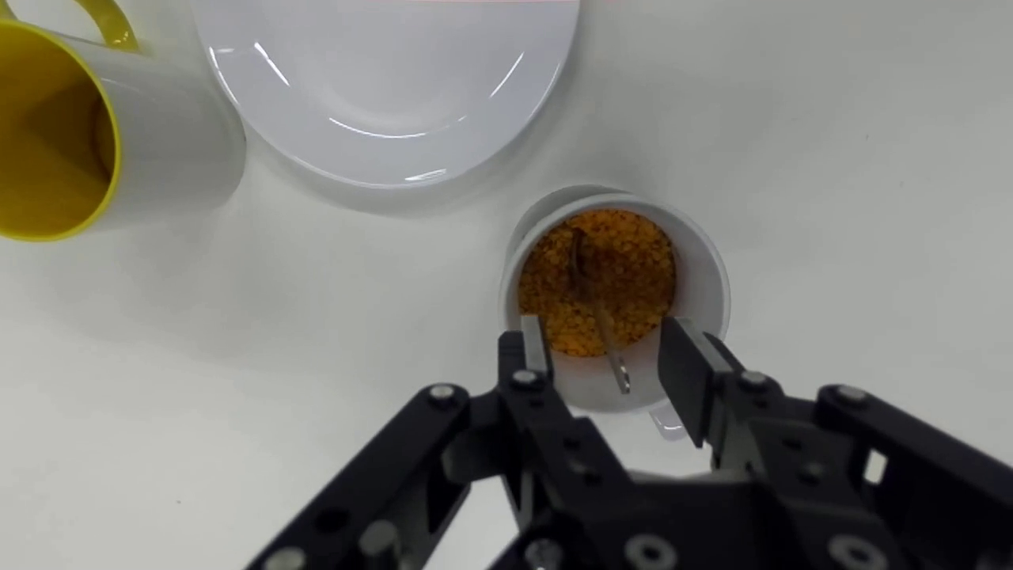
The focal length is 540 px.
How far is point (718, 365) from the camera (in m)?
0.13
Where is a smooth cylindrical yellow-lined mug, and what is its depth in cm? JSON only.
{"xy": [124, 141], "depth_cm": 20.8}
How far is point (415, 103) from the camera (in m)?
0.28
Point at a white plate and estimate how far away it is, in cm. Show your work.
Position in the image: (388, 88)
Edges: (229, 94), (547, 94)
Apparent size = 547 - 229 = 318 px
Physical size ≈ 16.2 cm
Distance = focal length * physical size / apparent size = 540 * 16.2 / 318 = 27.5 cm
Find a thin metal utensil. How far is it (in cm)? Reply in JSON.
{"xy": [578, 278], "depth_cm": 25.3}
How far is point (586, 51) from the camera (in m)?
0.28
